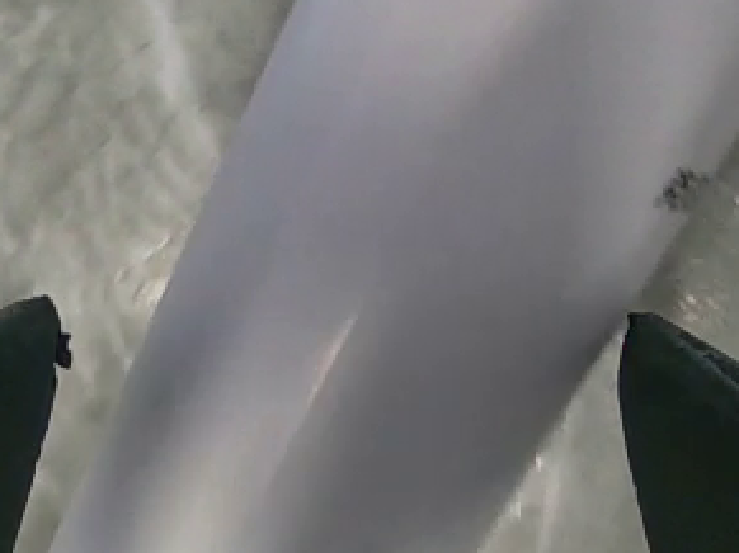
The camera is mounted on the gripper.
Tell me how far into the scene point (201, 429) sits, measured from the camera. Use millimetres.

Somewhere near 140mm.

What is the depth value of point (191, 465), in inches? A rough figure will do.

Close to 6in.

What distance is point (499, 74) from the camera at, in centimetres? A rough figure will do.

Its depth is about 12cm.

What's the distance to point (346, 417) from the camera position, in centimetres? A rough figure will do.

Point (346, 417) sits about 13cm away.

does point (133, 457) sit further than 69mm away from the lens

yes

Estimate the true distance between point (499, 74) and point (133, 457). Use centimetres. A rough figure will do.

Approximately 8cm.

